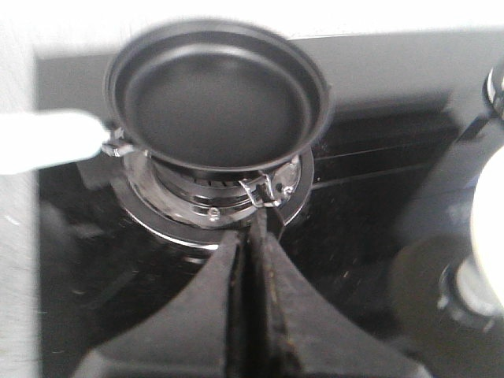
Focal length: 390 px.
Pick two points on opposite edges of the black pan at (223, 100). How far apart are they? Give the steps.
Physical size ~ 16.3 cm
Edge pixels: (111, 109), (328, 87)
Apparent size = sqrt((328 - 111)**2 + (109 - 87)**2) = 218 px
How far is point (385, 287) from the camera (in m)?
0.298
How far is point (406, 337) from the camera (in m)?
0.276
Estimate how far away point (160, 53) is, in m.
0.334
